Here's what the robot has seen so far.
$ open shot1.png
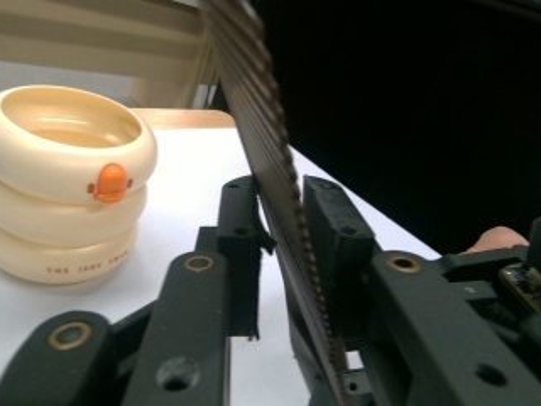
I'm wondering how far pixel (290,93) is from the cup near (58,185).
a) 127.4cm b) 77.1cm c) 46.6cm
a)
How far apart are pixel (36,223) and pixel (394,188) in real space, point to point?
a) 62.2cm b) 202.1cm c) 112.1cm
c)
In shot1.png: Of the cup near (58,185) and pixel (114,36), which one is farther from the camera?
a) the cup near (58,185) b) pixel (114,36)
b)
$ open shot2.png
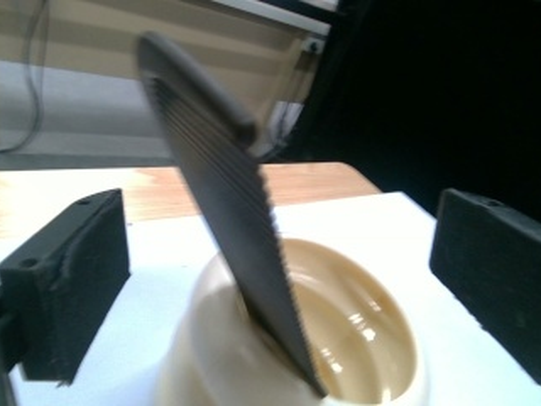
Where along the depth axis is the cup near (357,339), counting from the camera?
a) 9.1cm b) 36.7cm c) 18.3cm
c)
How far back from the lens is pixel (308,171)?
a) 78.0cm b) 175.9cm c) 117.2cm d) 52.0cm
d)
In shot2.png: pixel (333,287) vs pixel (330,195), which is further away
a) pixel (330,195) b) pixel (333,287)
a)
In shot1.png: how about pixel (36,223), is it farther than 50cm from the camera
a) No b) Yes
a)
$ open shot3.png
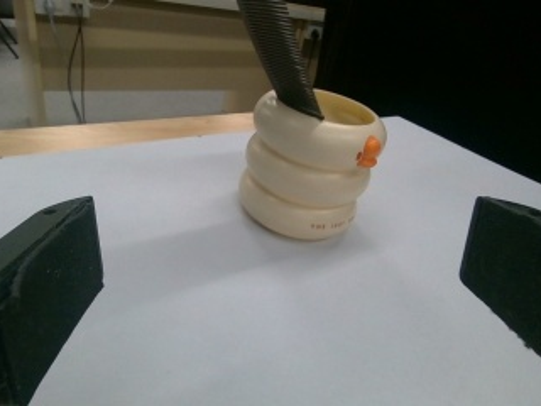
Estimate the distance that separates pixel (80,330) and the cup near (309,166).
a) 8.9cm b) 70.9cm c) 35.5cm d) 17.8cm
d)
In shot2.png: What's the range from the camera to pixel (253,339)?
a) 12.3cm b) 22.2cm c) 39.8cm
a)
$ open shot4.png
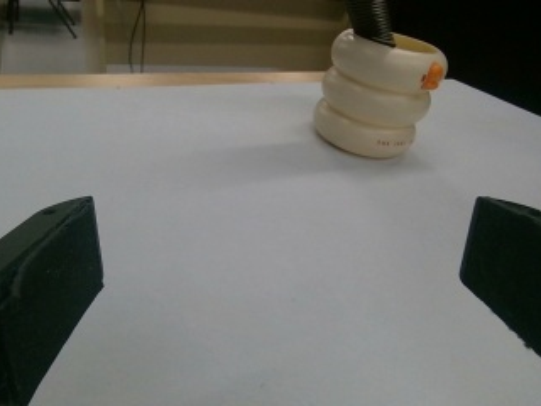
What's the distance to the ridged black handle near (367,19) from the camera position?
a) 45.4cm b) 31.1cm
b)
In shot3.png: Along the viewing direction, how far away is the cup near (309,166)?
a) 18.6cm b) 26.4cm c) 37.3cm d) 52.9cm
b)
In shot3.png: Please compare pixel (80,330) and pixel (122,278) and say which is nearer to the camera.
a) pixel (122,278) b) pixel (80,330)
b)
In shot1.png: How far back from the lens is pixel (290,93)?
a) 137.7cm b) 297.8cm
a)
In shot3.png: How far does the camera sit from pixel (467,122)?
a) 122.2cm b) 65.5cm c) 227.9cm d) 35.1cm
a)
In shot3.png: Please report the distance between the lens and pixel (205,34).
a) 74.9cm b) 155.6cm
b)
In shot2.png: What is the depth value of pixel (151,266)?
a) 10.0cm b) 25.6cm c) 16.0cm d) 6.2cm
b)
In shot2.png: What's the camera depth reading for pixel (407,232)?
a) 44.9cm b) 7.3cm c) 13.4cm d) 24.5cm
a)
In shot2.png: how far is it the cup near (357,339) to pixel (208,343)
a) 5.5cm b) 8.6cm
b)
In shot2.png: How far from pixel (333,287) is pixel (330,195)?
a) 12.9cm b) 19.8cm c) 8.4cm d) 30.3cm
d)
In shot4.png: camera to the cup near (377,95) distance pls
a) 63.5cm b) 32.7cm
b)
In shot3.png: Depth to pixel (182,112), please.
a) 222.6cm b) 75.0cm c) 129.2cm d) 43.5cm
a)
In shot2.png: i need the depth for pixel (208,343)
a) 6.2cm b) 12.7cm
b)
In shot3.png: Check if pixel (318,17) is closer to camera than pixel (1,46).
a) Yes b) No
a)
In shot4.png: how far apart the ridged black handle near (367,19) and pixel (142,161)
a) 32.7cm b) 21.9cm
b)
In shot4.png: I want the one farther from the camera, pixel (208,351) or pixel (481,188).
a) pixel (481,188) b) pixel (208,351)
a)
